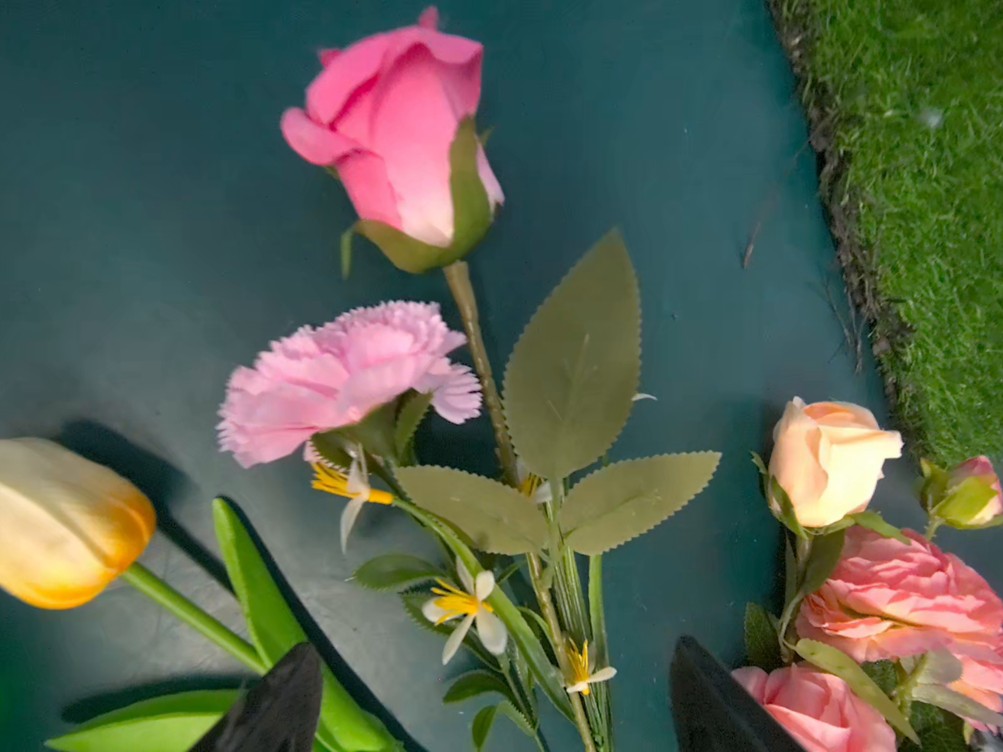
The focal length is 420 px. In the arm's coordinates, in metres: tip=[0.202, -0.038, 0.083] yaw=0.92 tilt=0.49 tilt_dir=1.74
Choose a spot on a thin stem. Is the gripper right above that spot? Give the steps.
Thin stem: pixel (140, 578)
Spot straight below the gripper: (445, 553)
Gap right in the picture ≈ -0.087 m
Gap up in the picture ≈ 0.003 m
Picture right, in the arm's axes = (cos(yaw), sin(yaw)) = (cos(0.92), sin(0.92)) = (0.606, 0.796)
Picture up, in the arm's axes = (-sin(yaw), cos(yaw)) = (-0.796, 0.606)
Move = gap right · picture right + gap up · picture up = -0.087 · (0.606, 0.796) + 0.003 · (-0.796, 0.606) = (-0.055, -0.067) m
Goal = tip + move = (0.202, -0.038) + (-0.055, -0.067) = (0.147, -0.105) m
Distance to move = √((-0.055)² + (-0.067)²) = 0.087 m
Lined up (within 0.02 m)? 0.087 ≥ 0.02, so no
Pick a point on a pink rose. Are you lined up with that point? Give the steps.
Pink rose: pixel (809, 698)
Spot straight below the gripper: (445, 553)
Gap right in the picture ≈ 0.165 m
Gap up in the picture ≈ -0.085 m
Picture right, in the arm's axes = (cos(yaw), sin(yaw)) = (cos(0.92), sin(0.92)) = (0.606, 0.796)
Picture up, in the arm's axes = (-sin(yaw), cos(yaw)) = (-0.796, 0.606)
Move = gap right · picture right + gap up · picture up = 0.165 · (0.606, 0.796) + (-0.085) · (-0.796, 0.606) = (0.168, 0.080) m
Goal = tip + move = (0.202, -0.038) + (0.168, 0.080) = (0.370, 0.042) m
Distance to move = √(0.168² + 0.080²) = 0.186 m
Lined up (within 0.02 m)? 0.186 ≥ 0.02, so no
